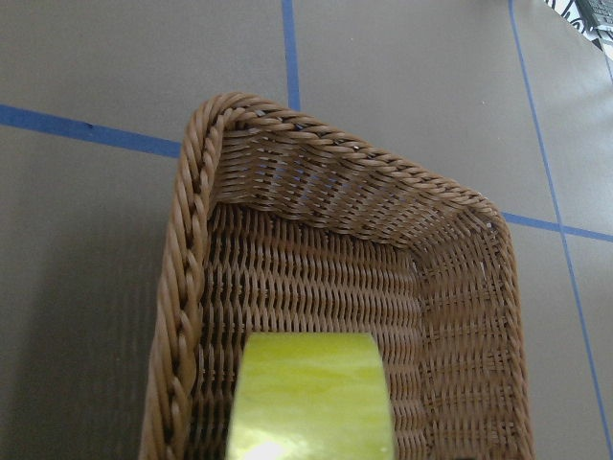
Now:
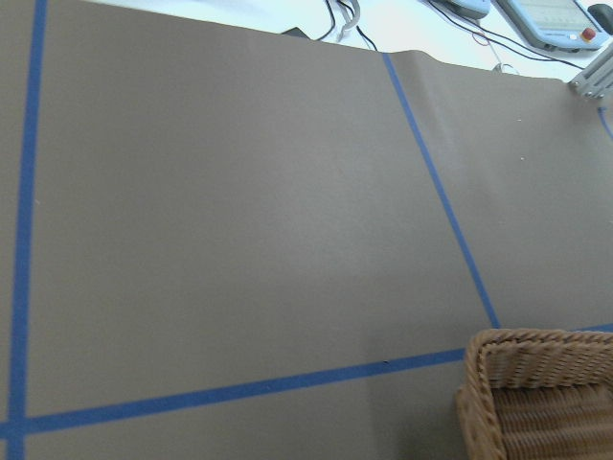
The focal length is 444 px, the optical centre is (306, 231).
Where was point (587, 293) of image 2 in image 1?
[427, 157]
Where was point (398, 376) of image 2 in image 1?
[104, 151]
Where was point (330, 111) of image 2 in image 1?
out of view
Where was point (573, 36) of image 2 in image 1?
out of view
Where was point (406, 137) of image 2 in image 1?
out of view
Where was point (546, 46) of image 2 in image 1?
out of view
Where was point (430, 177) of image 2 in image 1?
out of view
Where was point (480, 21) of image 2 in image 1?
out of view
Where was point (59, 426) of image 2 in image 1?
out of view
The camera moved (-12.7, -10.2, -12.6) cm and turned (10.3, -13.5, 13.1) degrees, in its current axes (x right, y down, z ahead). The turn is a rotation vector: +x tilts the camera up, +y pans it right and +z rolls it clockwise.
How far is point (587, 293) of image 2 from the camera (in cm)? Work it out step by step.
Same point in image 1: (427, 157)
Lens distortion: small
With the camera's turn undone = (427, 157) rotated by (-10.3, 13.5, -13.1) degrees = (532, 194)
Shift in y = 194 - 293 = -99 px
Pixels from centre = 194 - 231 = -37 px
Depth = (focal length × move down - pixels from centre × move ahead) / shift = (444 × (-10.2) - (-37) × (-12.6)) / (-99) = (-4528.8 - 466.2) / (-99) = -4995 / (-99) = 50.5 cm
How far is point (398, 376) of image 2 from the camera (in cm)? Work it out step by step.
Same point in image 1: (104, 151)
Lens distortion: small
With the camera's turn undone = (104, 151) rotated by (-10.3, 13.5, -13.1) degrees = (218, 267)
Shift in x = 218 - 398 = -180 px
Pixels from centre = 218 - 306 = -88 px
Depth = (focal length × move right - pixels from centre × move ahead) / shift = (444 × (-12.7) - (-88) × (-12.6)) / (-180) = (-5638.8 - 1108.8) / (-180) = -6747.6 / (-180) = 37.5 cm
